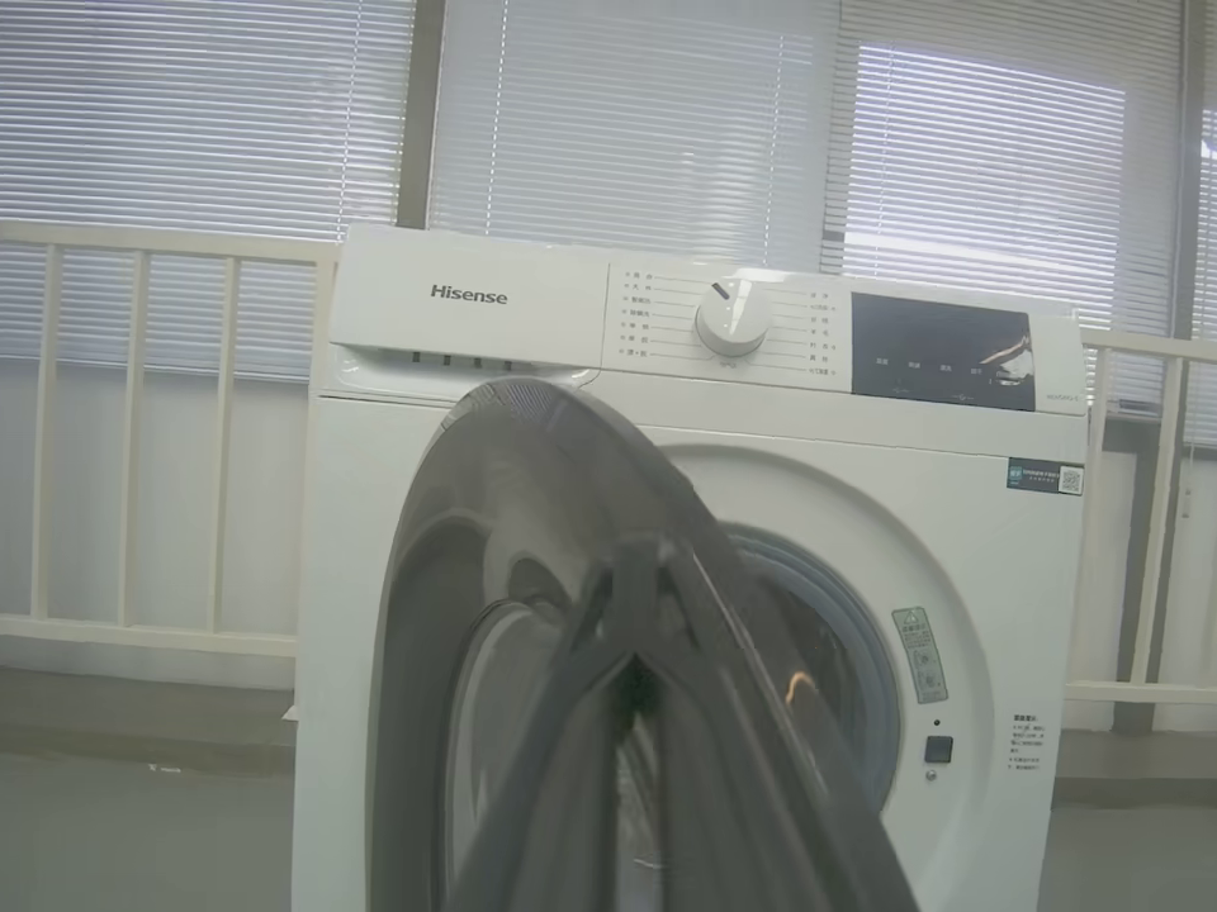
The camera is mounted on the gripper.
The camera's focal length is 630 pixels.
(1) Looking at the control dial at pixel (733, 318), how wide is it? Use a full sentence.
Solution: The estimated width of the control dial at pixel (733, 318) is 5 cm.
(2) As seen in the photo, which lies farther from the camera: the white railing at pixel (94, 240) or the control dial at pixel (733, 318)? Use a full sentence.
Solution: Comparing how far the white railing at pixel (94, 240) and the control dial at pixel (733, 318) are from the camera, the farther is the white railing.
